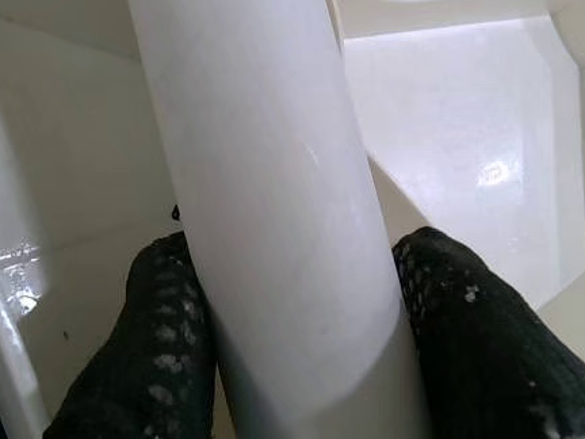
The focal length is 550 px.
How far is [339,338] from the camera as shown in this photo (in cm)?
7.4

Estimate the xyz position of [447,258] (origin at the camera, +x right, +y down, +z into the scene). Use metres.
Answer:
(0.023, 0.006, 0.084)

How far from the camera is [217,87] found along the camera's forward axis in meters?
0.078

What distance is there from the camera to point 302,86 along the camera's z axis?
8.0cm

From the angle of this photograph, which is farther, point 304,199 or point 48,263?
point 48,263

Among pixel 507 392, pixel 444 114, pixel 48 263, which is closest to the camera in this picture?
pixel 507 392

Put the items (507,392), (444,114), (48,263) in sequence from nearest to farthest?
1. (507,392)
2. (48,263)
3. (444,114)

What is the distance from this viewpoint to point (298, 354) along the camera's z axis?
7.4 cm

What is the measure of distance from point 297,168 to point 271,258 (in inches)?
0.52

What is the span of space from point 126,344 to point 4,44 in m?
0.097

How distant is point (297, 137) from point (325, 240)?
15 millimetres

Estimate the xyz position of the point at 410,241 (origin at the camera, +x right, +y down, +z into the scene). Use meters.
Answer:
(0.019, 0.004, 0.091)

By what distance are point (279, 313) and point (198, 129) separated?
0.029m

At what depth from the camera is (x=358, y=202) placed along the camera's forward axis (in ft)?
0.263

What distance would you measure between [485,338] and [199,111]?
0.048 metres

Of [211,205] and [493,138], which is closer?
[211,205]

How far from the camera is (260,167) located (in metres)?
0.077

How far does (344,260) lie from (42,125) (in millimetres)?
91

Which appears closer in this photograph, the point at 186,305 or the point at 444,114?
the point at 186,305

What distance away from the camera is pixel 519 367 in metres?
0.062

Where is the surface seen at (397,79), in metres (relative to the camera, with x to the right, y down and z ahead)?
(0.040, -0.054, 0.215)

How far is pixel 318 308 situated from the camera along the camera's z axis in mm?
74

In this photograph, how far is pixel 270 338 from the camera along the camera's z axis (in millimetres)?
75
